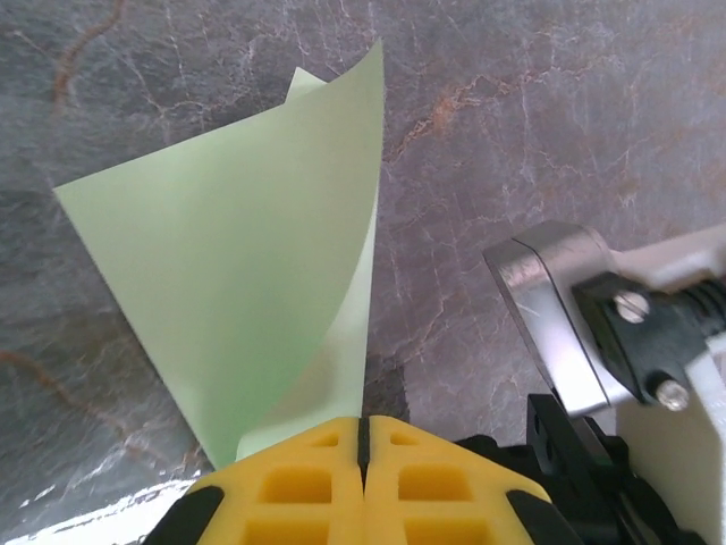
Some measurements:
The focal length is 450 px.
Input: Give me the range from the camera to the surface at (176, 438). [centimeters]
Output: 11.0cm
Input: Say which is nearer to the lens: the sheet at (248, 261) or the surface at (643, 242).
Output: the sheet at (248, 261)
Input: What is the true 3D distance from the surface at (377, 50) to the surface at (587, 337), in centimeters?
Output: 10.9cm
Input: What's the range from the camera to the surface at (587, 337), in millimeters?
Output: 95mm
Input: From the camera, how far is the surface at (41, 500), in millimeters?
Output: 93mm
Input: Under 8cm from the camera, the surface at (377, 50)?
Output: no
